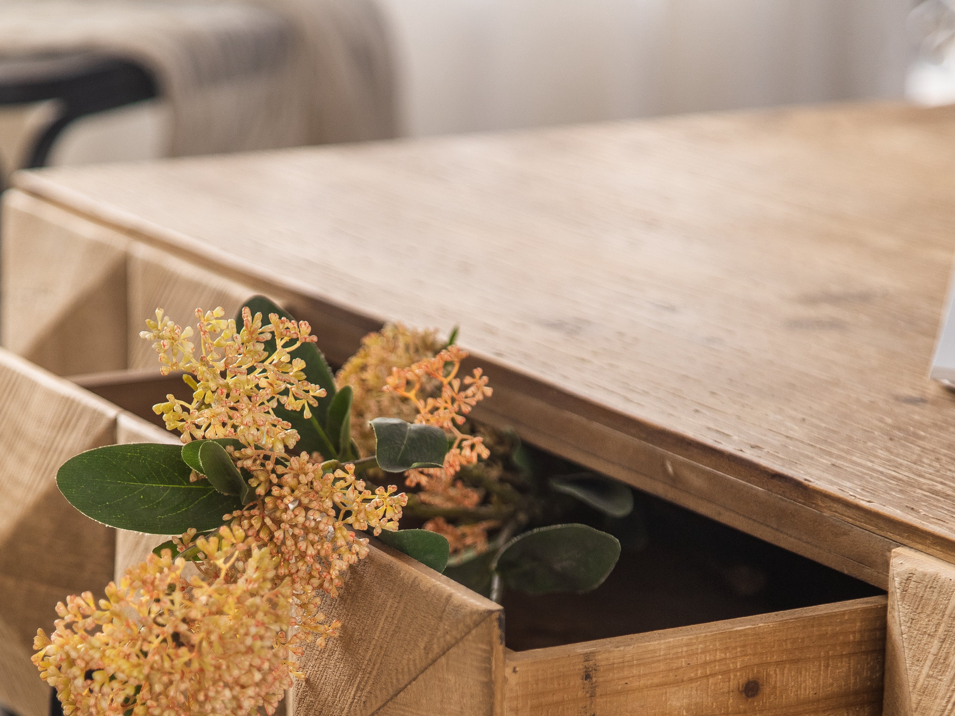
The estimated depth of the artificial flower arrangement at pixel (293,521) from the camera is 800 millimeters.
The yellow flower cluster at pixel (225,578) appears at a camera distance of 801 millimeters.
